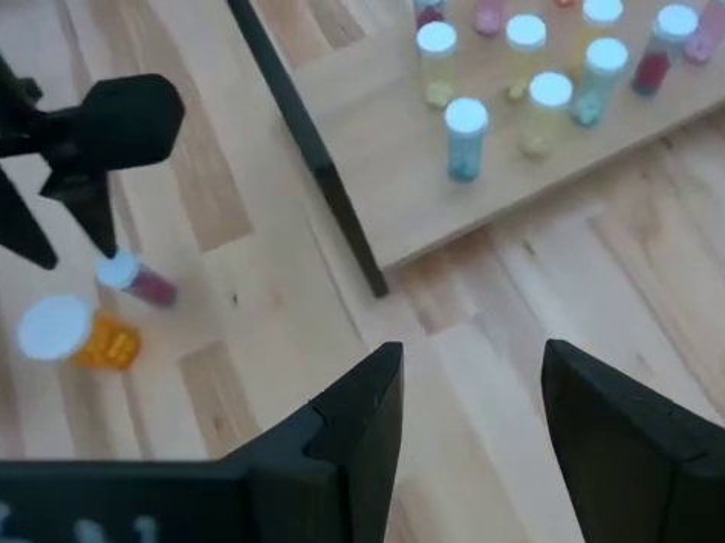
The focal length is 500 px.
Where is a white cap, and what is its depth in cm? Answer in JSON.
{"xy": [57, 320], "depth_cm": 31.9}
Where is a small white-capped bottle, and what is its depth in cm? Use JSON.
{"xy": [438, 35], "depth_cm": 33.2}
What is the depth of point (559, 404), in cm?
9.3
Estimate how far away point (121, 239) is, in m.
0.412
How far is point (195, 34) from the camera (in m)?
0.489
